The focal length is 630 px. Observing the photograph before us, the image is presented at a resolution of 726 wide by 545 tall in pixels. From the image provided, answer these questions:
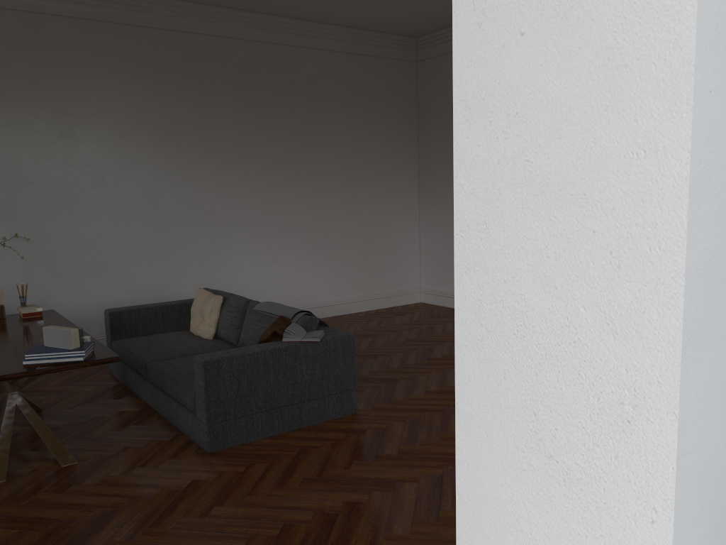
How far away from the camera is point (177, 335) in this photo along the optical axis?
6.20m

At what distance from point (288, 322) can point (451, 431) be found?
1510mm

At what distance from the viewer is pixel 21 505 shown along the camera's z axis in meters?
3.60

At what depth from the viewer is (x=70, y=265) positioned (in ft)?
22.7

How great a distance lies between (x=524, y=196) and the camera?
71 cm

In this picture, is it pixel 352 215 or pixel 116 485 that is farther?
pixel 352 215

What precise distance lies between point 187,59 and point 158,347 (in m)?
3.67

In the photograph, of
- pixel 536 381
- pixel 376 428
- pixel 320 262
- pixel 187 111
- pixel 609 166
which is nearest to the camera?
pixel 609 166

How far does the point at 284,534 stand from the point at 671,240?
3.02 meters

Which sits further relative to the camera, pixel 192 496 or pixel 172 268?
pixel 172 268

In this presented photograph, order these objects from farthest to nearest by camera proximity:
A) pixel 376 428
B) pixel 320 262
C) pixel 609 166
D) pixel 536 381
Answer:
pixel 320 262 → pixel 376 428 → pixel 536 381 → pixel 609 166

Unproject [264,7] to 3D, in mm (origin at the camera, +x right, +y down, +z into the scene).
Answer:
(-1197, -3396, 7665)

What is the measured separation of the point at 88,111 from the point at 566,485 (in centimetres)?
727

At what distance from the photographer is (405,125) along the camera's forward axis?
9433 millimetres

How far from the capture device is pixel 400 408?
505 centimetres

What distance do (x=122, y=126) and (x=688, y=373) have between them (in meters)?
7.04

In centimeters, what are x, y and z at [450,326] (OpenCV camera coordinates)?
(112, 52, 805)

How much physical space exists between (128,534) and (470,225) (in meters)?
3.12

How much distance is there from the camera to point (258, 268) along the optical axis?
27.0 feet

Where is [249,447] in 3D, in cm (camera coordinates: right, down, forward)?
(-78, 111, 434)

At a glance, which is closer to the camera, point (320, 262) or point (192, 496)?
point (192, 496)

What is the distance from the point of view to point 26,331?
4750 mm

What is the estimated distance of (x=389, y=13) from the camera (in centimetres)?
809
